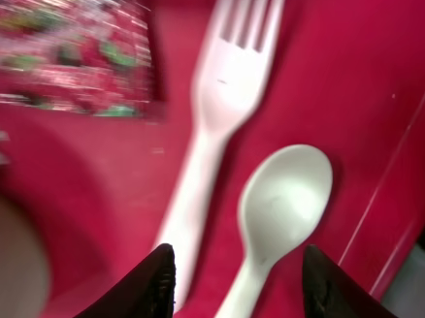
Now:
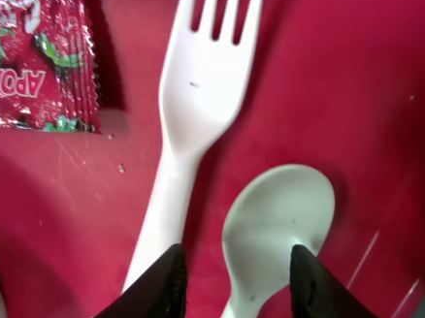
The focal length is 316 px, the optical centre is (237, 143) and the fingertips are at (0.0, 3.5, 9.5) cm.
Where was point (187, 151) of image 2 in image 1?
[216, 134]
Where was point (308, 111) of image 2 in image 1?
[312, 103]
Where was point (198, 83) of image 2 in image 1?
[226, 81]
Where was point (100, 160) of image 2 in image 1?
[143, 141]
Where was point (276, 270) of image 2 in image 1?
[284, 235]
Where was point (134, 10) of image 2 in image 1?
[181, 26]
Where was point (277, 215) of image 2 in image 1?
[286, 187]
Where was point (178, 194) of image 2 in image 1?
[206, 169]
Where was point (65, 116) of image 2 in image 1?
[121, 105]
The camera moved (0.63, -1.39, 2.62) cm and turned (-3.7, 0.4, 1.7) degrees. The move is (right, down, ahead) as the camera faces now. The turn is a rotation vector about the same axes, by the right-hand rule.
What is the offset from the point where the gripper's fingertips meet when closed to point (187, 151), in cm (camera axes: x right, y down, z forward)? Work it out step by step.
Same point in image 1: (216, 134)
Lens distortion: small
Corrected for the turn = (216, 134) rotated by (3.7, -0.4, -1.7) degrees = (213, 114)
Parallax in y = 114 - 151 = -37 px
Pixels from centre = 114 - 143 = -29 px
Depth = (focal length * move down - pixels from centre * move ahead) / parallax = (316 * (-1.39) - (-29) * 2.62) / (-37) = (-439.24 - (-75.98)) / (-37) = -363.26 / (-37) = 9.8 cm
Right of the camera = (x - centre x) * depth / focal length = (187 - 237) * 9.8 / 316 = -1.6 cm
Down from the camera = (y - centre y) * depth / focal length = (151 - 143) * 9.8 / 316 = 0.2 cm
From the fingertips = (right, down, depth) - fingertips = (-1.6, 0.2, 9.8) - (0.0, 3.5, 9.5) = (-1.6, -3.3, 0.3) cm
Between the fingers? no
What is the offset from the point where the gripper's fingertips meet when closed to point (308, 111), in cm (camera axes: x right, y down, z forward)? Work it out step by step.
Same point in image 1: (312, 103)
Lens distortion: small
Corrected for the turn = (312, 103) rotated by (3.7, -0.4, -1.7) degrees = (309, 80)
Parallax in y = 80 - 111 = -31 px
Pixels from centre = 80 - 143 = -63 px
Depth = (focal length * move down - pixels from centre * move ahead) / parallax = (316 * (-1.39) - (-63) * 2.62) / (-31) = (-439.24 - (-165.06)) / (-31) = -274.18 / (-31) = 8.8 cm
Right of the camera = (x - centre x) * depth / focal length = (308 - 237) * 8.8 / 316 = 2.0 cm
Down from the camera = (y - centre y) * depth / focal length = (111 - 143) * 8.8 / 316 = -0.9 cm
From the fingertips = (right, down, depth) - fingertips = (2.0, -0.9, 8.8) - (0.0, 3.5, 9.5) = (2.0, -4.4, -0.7) cm
Between the fingers? no
